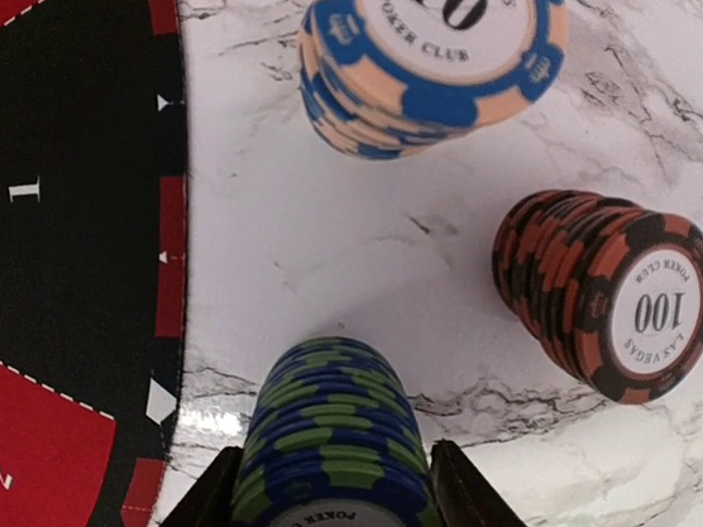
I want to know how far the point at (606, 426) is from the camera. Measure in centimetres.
Around 12.9 cm.

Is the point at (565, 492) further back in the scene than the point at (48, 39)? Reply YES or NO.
YES.

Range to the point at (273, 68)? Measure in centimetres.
I'd say 10.8 cm.

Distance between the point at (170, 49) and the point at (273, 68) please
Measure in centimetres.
Roughly 3.0 cm in a straight line.

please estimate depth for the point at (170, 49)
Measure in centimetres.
Approximately 10.3 cm.

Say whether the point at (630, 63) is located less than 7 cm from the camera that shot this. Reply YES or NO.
NO.

